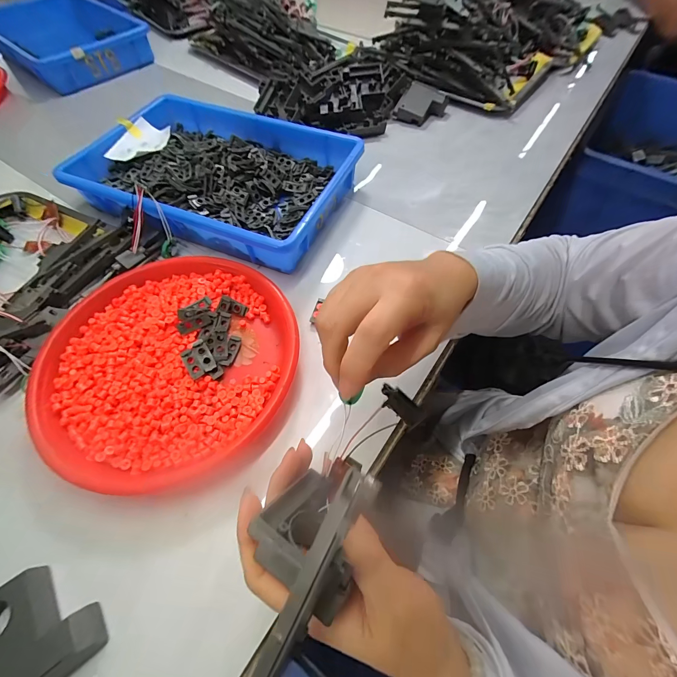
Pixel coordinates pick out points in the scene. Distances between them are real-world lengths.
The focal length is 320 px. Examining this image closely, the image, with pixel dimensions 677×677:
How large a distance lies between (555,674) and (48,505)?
0.395 m

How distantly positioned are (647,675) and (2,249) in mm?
697

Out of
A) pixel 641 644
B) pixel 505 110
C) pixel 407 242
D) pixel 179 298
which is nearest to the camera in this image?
pixel 641 644

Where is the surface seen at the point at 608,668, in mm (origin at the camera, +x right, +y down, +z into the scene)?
(131, 160, 154)

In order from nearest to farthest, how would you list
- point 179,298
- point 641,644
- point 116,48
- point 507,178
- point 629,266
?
point 641,644 < point 629,266 < point 179,298 < point 507,178 < point 116,48

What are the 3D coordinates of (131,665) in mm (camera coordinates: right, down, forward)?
(-153, 242, 234)

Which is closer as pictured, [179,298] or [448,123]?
[179,298]

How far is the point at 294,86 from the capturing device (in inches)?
21.33

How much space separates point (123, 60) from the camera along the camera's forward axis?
708mm

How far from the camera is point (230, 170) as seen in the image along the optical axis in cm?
47.0

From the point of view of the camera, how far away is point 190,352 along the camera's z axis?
0.338 meters

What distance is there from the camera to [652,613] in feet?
0.475

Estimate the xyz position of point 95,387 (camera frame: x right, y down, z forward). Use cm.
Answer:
(-24.5, 4.9, 32.0)

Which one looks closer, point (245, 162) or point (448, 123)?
point (245, 162)

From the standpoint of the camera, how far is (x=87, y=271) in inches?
15.17

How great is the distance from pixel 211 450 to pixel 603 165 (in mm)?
944

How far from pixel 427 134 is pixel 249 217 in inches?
15.08

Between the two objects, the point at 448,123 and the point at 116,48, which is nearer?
the point at 448,123

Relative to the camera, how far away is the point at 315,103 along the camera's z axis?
0.558m

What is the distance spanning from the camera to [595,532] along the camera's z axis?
0.180 metres

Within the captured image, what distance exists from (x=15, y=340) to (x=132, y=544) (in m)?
0.243

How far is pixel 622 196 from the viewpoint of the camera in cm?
69.9

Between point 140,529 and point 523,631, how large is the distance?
11.85 inches
